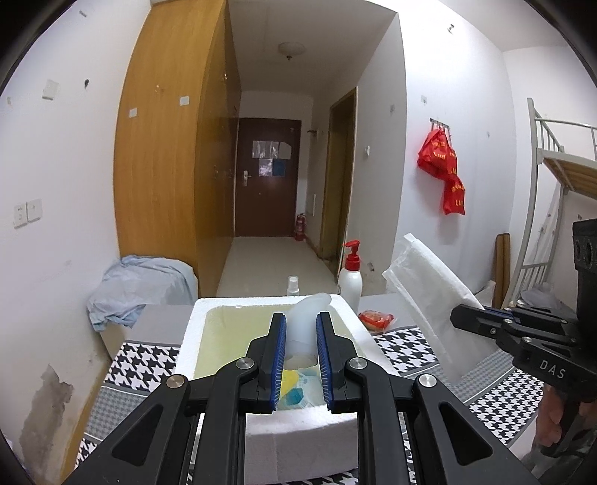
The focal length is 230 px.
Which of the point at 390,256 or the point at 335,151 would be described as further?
the point at 335,151

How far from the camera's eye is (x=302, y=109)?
3320 millimetres

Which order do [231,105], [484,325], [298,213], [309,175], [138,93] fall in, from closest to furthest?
[484,325] < [138,93] < [231,105] < [309,175] < [298,213]

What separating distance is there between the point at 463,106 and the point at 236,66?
8.391 feet

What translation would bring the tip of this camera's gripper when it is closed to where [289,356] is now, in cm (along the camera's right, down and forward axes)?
(-0.5, 1.6, -1.7)

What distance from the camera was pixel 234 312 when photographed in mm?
252

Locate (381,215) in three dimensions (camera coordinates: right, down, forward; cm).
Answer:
(59.8, -32.4, 158.9)

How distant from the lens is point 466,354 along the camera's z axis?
13.7 cm

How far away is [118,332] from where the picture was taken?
847 millimetres

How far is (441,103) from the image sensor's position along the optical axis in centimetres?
113.6

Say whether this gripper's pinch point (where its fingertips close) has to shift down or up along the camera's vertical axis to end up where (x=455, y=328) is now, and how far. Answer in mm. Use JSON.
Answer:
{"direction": "down", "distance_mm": 20}

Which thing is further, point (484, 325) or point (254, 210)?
point (254, 210)

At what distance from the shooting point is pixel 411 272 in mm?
169

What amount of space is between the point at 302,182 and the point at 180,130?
9.457 ft

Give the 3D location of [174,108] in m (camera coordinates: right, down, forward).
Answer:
(-0.740, -0.891, 0.989)

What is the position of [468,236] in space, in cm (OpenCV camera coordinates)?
(143.6, -19.9, 156.7)

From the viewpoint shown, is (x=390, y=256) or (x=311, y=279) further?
(x=311, y=279)

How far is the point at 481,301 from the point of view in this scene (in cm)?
163.2

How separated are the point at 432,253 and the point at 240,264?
106.39 inches

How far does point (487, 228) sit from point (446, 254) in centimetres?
63.2

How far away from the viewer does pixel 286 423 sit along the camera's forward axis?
0.389 ft

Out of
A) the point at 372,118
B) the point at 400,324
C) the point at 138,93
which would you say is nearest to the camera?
the point at 400,324

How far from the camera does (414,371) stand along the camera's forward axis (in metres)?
0.35

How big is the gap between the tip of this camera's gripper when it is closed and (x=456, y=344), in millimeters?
131

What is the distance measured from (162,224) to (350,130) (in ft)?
6.38

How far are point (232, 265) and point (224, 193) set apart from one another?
865mm

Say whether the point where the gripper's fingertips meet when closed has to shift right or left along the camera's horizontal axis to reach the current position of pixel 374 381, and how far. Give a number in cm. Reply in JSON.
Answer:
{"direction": "right", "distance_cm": 2.4}
